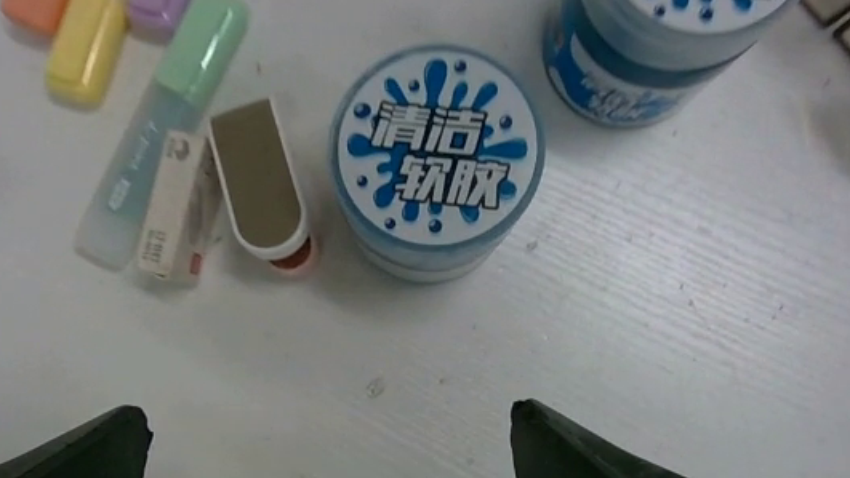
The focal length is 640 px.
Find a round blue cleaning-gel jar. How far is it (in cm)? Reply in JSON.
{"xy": [437, 146], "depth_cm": 18.5}
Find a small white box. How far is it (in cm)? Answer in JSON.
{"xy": [184, 194], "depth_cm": 23.2}
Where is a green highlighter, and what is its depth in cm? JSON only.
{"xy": [213, 26], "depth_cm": 24.8}
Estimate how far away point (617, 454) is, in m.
0.105
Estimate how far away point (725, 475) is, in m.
0.241
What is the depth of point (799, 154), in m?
0.243
